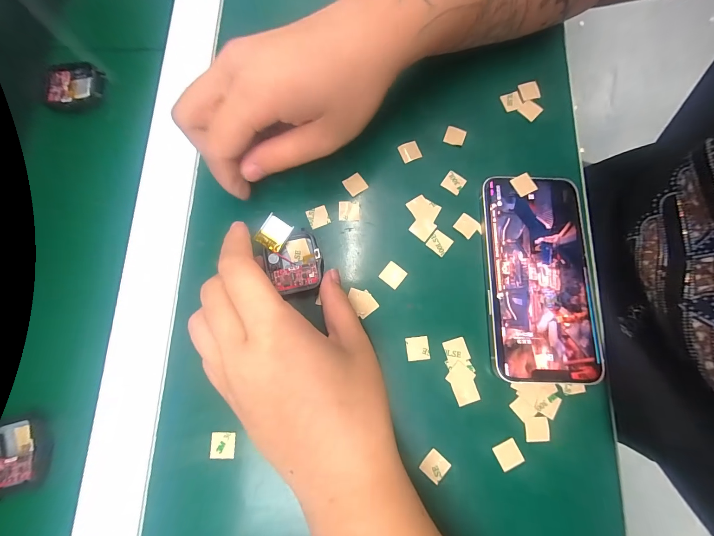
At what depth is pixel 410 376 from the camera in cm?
21.0

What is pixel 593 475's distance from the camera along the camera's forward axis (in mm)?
198

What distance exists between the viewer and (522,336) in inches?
8.23

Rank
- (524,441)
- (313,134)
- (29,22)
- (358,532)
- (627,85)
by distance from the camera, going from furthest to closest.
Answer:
(627,85), (29,22), (524,441), (313,134), (358,532)

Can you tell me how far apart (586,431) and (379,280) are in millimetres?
164

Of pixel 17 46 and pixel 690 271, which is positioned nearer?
pixel 690 271

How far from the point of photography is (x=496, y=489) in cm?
19.9

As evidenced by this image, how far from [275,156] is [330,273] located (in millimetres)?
81

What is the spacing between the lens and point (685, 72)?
1029 mm

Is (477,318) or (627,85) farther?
(627,85)

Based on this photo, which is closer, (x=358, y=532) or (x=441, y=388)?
(x=358, y=532)

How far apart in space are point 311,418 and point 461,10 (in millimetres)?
247

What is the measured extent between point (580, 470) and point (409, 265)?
168 mm

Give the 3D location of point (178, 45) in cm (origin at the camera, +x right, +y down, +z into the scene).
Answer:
(-27.5, -34.3, 48.6)

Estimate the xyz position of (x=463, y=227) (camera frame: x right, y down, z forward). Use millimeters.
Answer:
(79, -30, 234)

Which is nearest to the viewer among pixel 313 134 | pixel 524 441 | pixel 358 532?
pixel 358 532

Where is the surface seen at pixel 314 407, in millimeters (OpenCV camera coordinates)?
(-20, 64, 145)

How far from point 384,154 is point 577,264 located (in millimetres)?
160

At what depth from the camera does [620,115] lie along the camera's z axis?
1136 mm

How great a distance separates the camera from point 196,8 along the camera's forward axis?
1.488 ft

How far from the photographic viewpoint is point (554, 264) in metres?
0.221

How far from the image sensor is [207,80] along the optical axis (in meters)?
0.171

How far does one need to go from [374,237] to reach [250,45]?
135 mm
